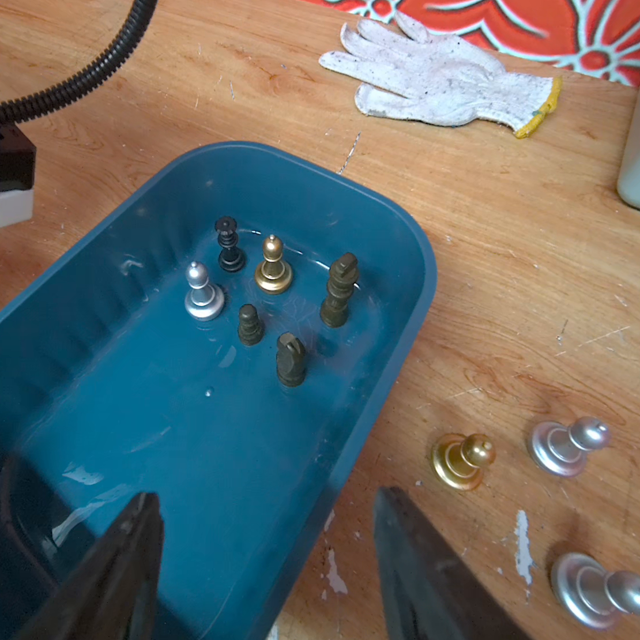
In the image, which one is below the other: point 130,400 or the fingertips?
the fingertips
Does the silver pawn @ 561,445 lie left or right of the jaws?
right
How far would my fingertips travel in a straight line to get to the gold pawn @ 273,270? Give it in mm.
169mm
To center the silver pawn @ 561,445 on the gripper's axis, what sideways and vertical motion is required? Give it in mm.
right by 143mm and down by 61mm
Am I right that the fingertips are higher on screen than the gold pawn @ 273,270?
no
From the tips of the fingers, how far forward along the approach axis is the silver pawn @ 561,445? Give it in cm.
7.6cm
